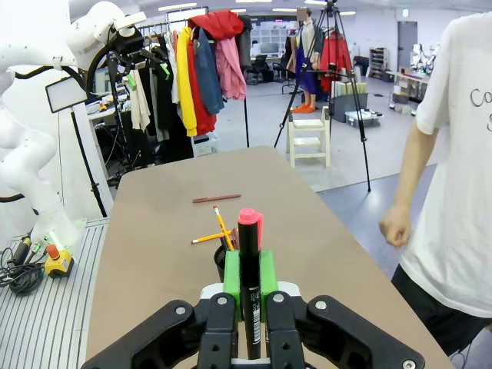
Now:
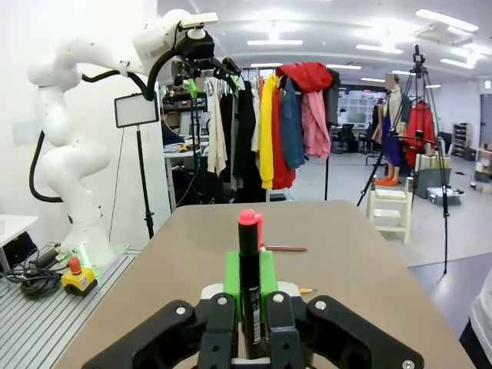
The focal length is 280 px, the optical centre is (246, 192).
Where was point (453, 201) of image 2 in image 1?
[372, 124]
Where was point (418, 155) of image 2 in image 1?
[333, 82]
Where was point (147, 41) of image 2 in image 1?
[80, 40]
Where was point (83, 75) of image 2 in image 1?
[16, 73]
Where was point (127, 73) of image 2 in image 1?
[61, 67]
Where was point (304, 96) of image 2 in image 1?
[217, 44]
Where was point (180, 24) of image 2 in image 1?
[112, 26]
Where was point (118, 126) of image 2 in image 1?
[52, 111]
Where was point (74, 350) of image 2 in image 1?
[95, 320]
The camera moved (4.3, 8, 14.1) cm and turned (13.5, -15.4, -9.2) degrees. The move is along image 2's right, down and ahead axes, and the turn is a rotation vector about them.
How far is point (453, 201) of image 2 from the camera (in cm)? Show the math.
Same point in image 1: (372, 124)
Lens distortion: too large to triangulate
Depth by eye ≈ 326.6 cm
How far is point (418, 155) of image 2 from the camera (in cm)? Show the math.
Same point in image 1: (333, 82)
Lens distortion: too large to triangulate
Depth by eye ≈ 356.1 cm
